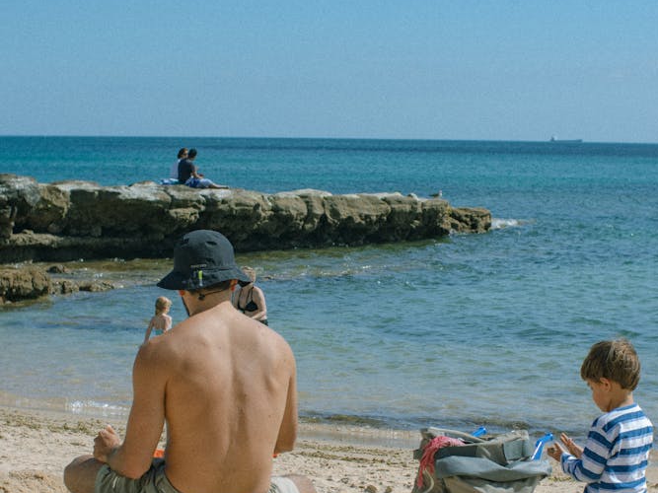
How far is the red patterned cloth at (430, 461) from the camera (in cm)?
434.8
